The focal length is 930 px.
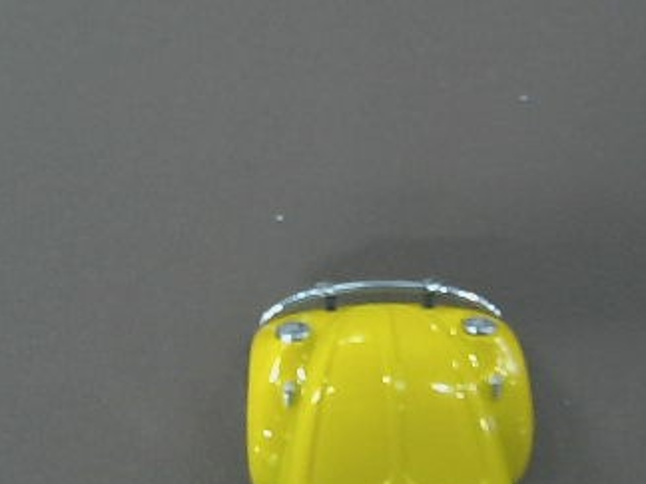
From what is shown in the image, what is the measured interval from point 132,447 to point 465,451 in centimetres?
6.6

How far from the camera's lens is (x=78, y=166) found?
17.8 centimetres

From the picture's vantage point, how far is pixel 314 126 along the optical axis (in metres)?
0.181

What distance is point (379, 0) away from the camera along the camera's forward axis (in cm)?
18.4

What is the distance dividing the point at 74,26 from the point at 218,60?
29mm

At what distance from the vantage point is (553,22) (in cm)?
18.5

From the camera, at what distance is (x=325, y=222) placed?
0.179 meters

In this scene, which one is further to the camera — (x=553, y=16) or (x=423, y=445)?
(x=553, y=16)

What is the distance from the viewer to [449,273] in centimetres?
17.9

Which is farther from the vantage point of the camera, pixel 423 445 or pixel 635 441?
pixel 635 441

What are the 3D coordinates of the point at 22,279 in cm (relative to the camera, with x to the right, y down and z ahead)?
(-5.7, 0.7, 17.6)

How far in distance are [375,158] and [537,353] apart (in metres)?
0.049

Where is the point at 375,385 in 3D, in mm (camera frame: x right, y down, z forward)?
(8, 22, 144)

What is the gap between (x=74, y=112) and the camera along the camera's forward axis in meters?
0.179

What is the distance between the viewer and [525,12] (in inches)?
7.27

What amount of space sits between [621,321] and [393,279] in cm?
4.5

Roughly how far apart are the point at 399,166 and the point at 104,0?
0.067 meters

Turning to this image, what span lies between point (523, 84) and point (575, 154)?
1.7 centimetres

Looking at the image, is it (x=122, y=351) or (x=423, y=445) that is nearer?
(x=423, y=445)

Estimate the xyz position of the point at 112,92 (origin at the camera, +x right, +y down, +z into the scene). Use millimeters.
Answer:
(-41, -29, 180)

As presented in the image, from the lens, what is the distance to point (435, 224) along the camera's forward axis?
180mm
